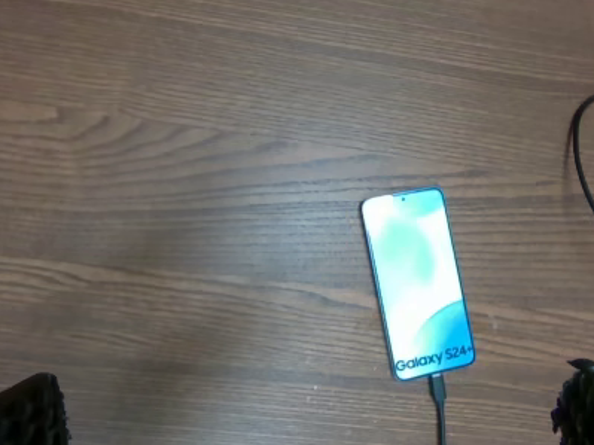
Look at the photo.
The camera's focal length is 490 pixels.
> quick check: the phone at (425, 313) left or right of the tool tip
right
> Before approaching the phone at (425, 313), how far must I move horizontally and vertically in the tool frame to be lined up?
4.3 inches to the right and 6.9 inches down
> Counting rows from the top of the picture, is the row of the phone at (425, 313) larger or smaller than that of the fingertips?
smaller
